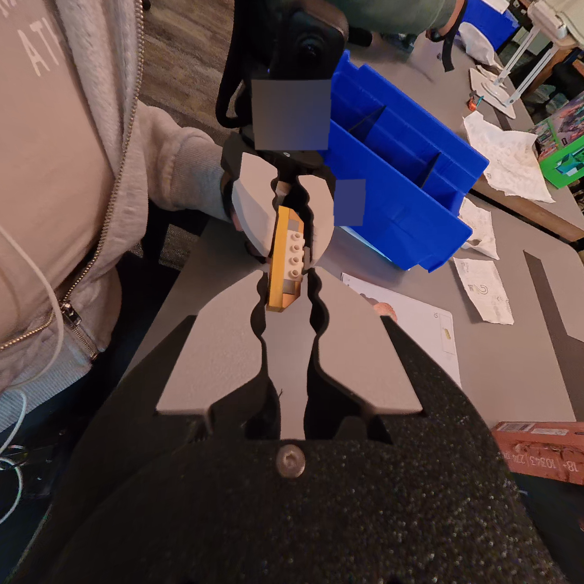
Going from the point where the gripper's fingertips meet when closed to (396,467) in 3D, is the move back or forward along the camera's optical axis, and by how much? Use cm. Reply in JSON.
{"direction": "back", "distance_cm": 9.5}

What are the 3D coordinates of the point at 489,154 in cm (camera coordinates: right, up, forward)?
(43.2, 30.1, 53.5)

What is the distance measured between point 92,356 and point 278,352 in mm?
180

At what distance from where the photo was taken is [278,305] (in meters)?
0.123

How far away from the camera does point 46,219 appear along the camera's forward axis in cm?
14.6

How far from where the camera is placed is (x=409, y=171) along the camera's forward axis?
1.402ft

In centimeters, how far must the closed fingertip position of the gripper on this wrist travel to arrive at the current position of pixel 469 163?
41.5

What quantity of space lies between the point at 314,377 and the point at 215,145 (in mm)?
278

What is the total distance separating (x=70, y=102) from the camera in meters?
0.148

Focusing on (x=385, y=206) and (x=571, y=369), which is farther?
(x=571, y=369)

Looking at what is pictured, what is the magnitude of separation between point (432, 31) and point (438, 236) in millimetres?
738

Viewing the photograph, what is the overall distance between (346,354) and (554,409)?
18.06 inches

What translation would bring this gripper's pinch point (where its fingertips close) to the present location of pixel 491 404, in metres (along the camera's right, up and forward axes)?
(0.253, -0.153, 0.166)

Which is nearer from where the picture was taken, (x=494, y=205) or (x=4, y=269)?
(x=4, y=269)

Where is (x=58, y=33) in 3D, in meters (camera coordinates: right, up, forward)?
(-0.132, 0.146, 0.138)

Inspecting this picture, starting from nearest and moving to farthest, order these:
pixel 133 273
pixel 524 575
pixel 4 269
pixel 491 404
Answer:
1. pixel 524 575
2. pixel 4 269
3. pixel 491 404
4. pixel 133 273

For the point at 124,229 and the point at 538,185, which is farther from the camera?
the point at 538,185

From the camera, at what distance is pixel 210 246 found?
0.902 ft

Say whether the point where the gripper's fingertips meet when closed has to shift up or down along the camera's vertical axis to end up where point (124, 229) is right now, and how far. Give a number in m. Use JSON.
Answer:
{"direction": "up", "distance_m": 0.041}

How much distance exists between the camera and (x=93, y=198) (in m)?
0.174

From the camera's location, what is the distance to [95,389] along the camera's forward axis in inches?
10.81

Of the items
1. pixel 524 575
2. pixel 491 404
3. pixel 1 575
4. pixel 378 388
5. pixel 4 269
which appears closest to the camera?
pixel 524 575

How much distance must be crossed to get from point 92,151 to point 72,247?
0.067 meters

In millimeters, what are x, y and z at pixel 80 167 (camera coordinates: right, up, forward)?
(-138, 81, 159)

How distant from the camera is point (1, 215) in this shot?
4.88 inches

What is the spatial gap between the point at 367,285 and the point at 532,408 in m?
0.277

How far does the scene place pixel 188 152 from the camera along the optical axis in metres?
0.250
